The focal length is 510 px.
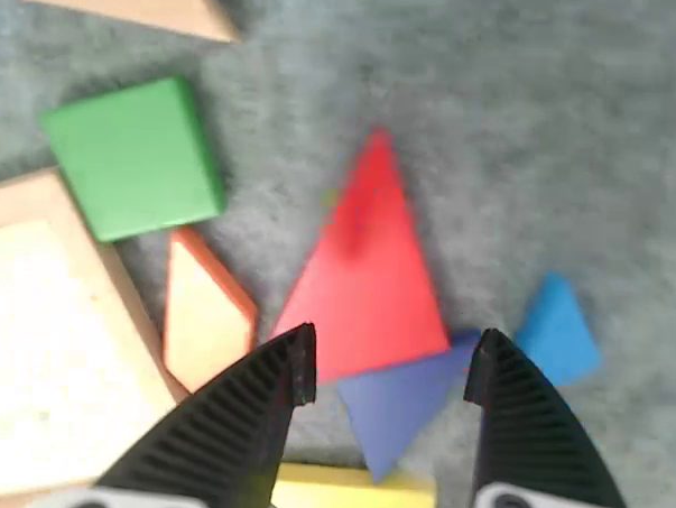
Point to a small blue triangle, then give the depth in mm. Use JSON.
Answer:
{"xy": [557, 329], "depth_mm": 147}

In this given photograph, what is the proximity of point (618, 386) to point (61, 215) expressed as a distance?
6.90 inches

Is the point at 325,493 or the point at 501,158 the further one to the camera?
the point at 325,493

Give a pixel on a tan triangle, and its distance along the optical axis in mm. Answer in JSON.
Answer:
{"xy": [147, 8], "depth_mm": 115}

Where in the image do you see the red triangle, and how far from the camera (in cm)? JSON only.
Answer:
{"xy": [364, 271], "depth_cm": 14.8}

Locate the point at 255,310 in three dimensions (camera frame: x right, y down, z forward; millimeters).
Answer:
(-26, 17, 157)

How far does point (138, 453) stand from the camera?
0.271ft

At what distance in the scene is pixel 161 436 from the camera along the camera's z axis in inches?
3.40

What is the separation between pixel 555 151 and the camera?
13.1cm

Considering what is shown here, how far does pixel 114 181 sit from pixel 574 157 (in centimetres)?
11.8

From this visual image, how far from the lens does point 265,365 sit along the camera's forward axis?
10.8 centimetres

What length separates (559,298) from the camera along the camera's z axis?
0.144 m

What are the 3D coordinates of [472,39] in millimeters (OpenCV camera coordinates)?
(31, -50, 120)

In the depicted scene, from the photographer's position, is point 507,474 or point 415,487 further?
point 415,487

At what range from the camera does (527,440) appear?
0.291 feet

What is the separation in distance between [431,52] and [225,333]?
9.8 centimetres

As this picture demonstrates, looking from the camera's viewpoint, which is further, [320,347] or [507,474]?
[320,347]

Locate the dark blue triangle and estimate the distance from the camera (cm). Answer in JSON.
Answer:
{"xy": [399, 399], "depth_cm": 16.9}

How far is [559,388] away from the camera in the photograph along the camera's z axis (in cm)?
16.6

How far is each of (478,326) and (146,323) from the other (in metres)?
0.103

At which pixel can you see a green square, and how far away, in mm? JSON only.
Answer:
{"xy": [133, 157], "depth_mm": 129}

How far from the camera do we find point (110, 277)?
144mm
